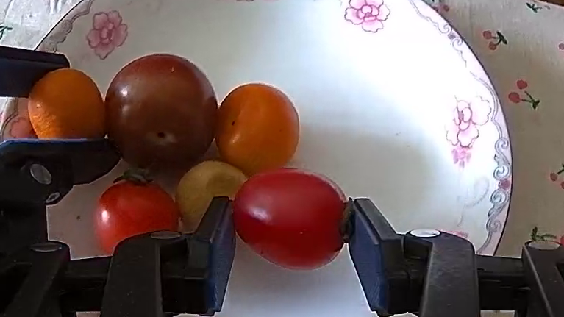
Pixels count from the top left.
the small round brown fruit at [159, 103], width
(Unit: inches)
Around 1.5 inches across.
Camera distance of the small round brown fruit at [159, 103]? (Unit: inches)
Estimated at 6.9 inches.
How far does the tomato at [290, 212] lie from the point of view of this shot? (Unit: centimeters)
Depth: 13.2 centimeters.
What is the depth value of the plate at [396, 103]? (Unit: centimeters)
Approximately 21.8 centimeters.
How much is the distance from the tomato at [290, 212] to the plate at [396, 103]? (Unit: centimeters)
9.9 centimeters
